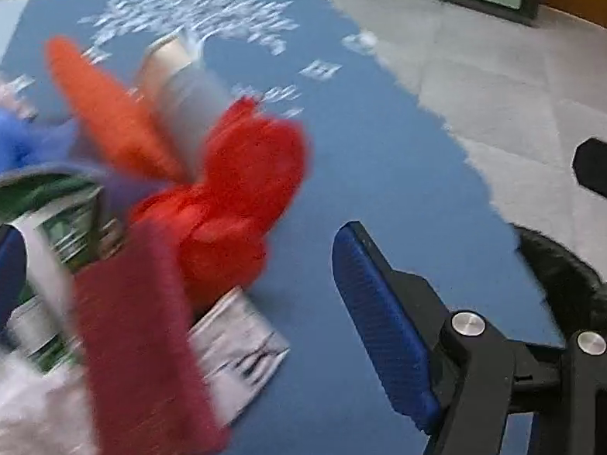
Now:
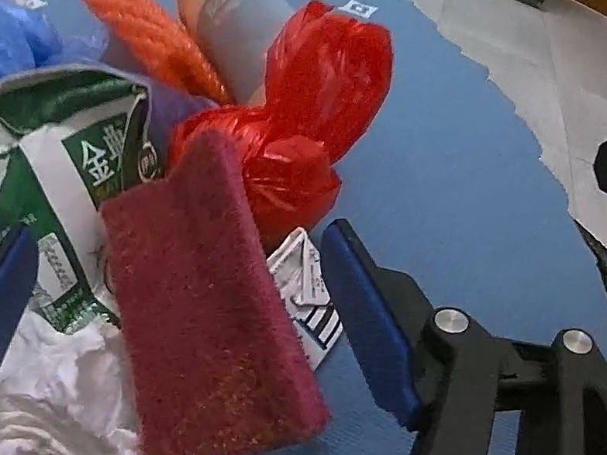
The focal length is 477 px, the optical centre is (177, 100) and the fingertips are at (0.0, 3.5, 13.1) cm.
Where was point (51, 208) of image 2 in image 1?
[33, 277]
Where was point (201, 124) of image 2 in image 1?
[150, 207]
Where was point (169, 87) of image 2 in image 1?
[129, 171]
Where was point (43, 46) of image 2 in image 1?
[21, 145]
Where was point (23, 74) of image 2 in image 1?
[4, 175]
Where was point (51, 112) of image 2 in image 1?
[29, 202]
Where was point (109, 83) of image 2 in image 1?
[72, 179]
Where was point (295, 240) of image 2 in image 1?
[228, 300]
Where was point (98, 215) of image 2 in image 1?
[70, 283]
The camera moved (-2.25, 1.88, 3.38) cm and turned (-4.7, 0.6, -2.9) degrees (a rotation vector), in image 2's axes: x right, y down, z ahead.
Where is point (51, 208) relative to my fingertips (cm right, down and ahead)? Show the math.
Match in image 1: (33, 277)
Lens distortion: too large to triangulate
Depth ≈ 13.7 cm
Right of the camera ≈ -3.8 cm
Down from the camera ≈ 3.3 cm
Offset = (right, down, depth) − fingertips = (-3.8, 3.3, 13.7) − (0.0, 3.5, 13.1) = (-3.8, -0.2, 0.6) cm
Between the fingers? maybe
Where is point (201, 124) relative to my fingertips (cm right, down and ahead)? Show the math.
Match in image 1: (150, 207)
Lens distortion: small
Without the rotation = (150, 207) rotated by (4.7, -0.6, 2.9) degrees = (141, 165)
Shift in x = 141 − 201 = -60 px
Pixels from centre = 141 − 177 = -36 px
Depth = (focal length × move right − pixels from centre × move ahead) ÷ shift = (477 × (-2.25) − (-36) × 3.38) ÷ (-60) = (-1073.25 − (-121.68)) ÷ (-60) = -951.57 ÷ (-60) = 15.9 cm
Right of the camera = (x − centre x) × depth ÷ focal length = (201 − 177) × 15.9 ÷ 477 = 0.8 cm
Down from the camera = (y − centre y) × depth ÷ focal length = (124 − 100) × 15.9 ÷ 477 = 0.8 cm
Offset = (right, down, depth) − fingertips = (0.8, 0.8, 15.9) − (0.0, 3.5, 13.1) = (0.8, -2.7, 2.8) cm
Between the fingers? no
